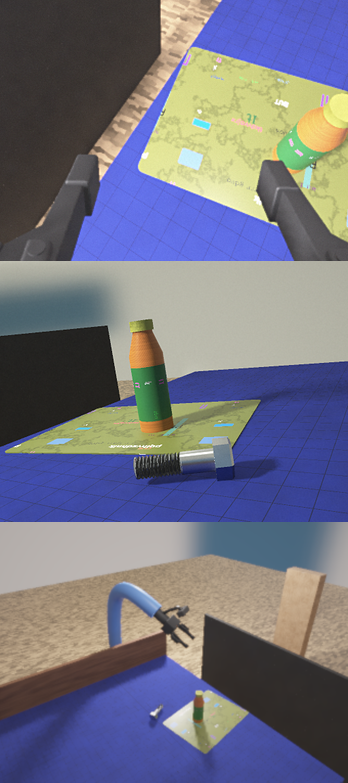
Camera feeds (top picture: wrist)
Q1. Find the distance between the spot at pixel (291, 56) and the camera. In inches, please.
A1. 19.1 in

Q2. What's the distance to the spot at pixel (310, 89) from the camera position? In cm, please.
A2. 45.8 cm

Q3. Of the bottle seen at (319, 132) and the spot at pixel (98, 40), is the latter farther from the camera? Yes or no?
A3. Yes

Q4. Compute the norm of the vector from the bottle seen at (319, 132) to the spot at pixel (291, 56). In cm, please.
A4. 22.2 cm

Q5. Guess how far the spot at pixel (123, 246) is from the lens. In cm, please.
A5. 36.4 cm

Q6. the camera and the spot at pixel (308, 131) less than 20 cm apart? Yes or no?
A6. No

